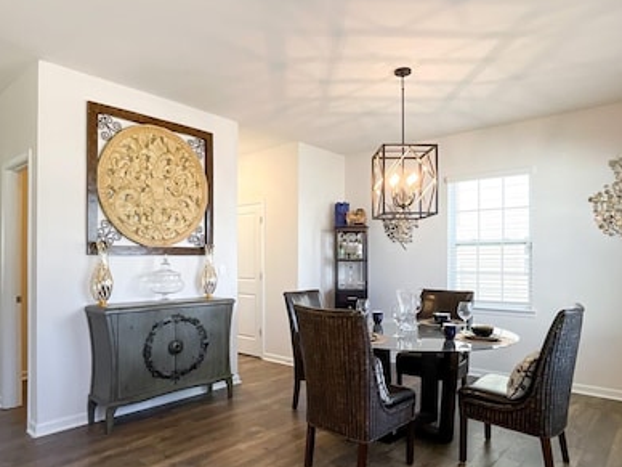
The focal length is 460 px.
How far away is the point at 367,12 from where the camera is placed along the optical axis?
2609mm

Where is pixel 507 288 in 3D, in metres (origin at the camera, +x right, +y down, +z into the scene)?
(2.05, 0.58, 4.86)

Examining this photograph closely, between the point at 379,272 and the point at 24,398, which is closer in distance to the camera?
the point at 24,398

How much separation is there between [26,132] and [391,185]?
282cm

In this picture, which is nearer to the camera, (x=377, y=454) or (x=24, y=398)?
(x=377, y=454)

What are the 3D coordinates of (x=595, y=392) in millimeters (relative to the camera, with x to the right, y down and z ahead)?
(2614, 1467, 4288)

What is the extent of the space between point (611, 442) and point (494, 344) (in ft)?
3.85

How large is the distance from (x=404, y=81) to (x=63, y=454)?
358 cm

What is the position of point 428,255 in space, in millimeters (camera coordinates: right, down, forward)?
(1365, 266, 5388)

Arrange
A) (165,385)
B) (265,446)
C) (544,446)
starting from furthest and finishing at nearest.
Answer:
(165,385), (265,446), (544,446)

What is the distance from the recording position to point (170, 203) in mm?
4017

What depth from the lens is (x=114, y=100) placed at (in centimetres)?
369

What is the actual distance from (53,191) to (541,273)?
4.45m

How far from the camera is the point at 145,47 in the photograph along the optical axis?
10.00ft

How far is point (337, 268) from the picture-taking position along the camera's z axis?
5.76m

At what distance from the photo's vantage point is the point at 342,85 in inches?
146

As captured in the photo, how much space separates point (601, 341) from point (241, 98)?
394 centimetres

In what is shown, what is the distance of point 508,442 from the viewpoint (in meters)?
3.16

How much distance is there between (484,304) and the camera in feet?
16.3

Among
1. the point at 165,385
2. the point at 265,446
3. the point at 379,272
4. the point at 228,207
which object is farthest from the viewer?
the point at 379,272

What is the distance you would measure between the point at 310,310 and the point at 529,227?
10.2 feet

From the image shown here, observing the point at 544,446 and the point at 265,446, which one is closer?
the point at 544,446

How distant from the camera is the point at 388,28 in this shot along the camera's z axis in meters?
2.79
